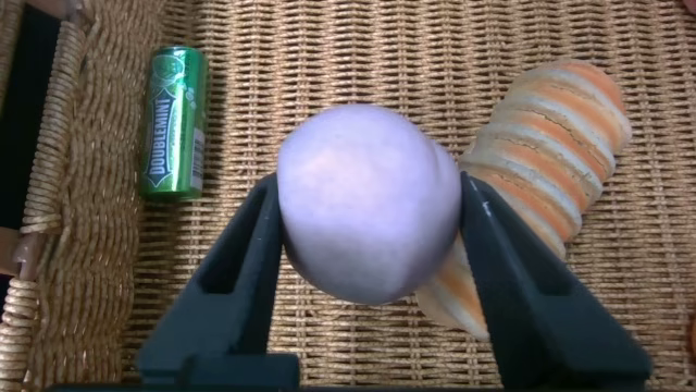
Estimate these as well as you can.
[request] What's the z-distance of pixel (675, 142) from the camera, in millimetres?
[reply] 212 mm.
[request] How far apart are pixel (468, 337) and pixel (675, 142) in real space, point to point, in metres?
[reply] 0.175 m.
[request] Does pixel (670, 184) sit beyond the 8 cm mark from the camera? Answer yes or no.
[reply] Yes.
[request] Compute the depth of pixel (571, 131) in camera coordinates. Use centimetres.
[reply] 16.5 cm.
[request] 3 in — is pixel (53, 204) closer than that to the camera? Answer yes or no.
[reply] No.
